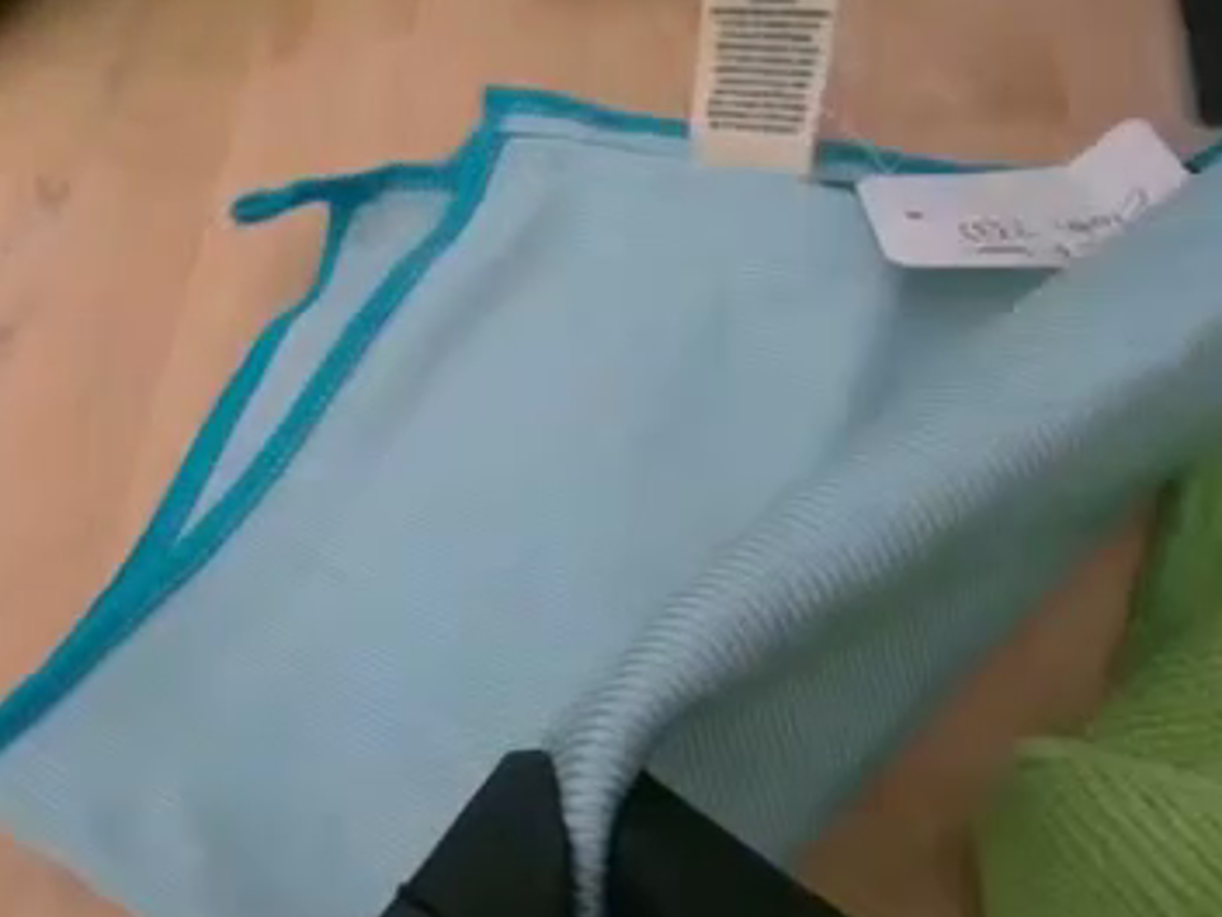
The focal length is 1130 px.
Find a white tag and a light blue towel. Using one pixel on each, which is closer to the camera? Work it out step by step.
White tag: pixel (748, 95), depth ~ 21.7 cm
Light blue towel: pixel (647, 477), depth ~ 19.2 cm
Depths: 19.2 < 21.7
Closer to the camera: light blue towel
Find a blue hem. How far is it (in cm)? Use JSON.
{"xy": [175, 547], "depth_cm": 21.8}
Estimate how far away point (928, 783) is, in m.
0.158
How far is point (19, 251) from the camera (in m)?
0.296
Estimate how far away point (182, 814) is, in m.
0.183
